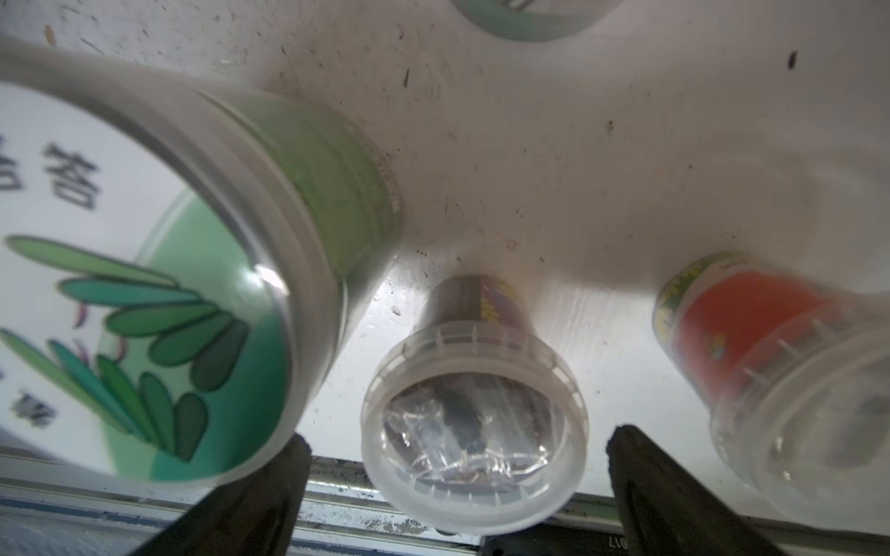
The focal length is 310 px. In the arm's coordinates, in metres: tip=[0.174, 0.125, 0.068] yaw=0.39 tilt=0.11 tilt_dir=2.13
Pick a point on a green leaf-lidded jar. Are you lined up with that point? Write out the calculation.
Green leaf-lidded jar: at (144, 289)
Going straight down, the gripper lands at: (453, 449)
Gap right in the picture ≈ -0.050 m
Gap up in the picture ≈ 0.060 m
Picture right, in the arm's axes = (cos(yaw), sin(yaw)) = (cos(0.39), sin(0.39)) = (0.925, 0.380)
Picture up, in the arm's axes = (-sin(yaw), cos(yaw)) = (-0.380, 0.925)
Move = gap right × picture right + gap up × picture up = -0.050 × (0.925, 0.380) + 0.060 × (-0.380, 0.925) = (-0.069, 0.036) m
Goal = tip + move = (0.174, 0.125) + (-0.069, 0.036) = (0.105, 0.161) m
Distance to move = √((-0.069)² + 0.036²) = 0.078 m
Lined up (within 0.02 m)? 0.078 ≥ 0.02, so no
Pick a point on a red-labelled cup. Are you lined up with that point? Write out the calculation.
Red-labelled cup: at (750, 347)
Going straight down, the gripper lands at: (453, 449)
Gap right in the picture ≈ 0.090 m
Gap up in the picture ≈ 0.028 m
Picture right, in the arm's axes = (cos(yaw), sin(yaw)) = (cos(0.39), sin(0.39)) = (0.925, 0.380)
Picture up, in the arm's axes = (-sin(yaw), cos(yaw)) = (-0.380, 0.925)
Move = gap right × picture right + gap up × picture up = 0.090 × (0.925, 0.380) + 0.028 × (-0.380, 0.925) = (0.073, 0.060) m
Goal = tip + move = (0.174, 0.125) + (0.073, 0.060) = (0.247, 0.185) m
Distance to move = √(0.073² + 0.060²) = 0.094 m
Lined up (within 0.02 m)? 0.094 ≥ 0.02, so no
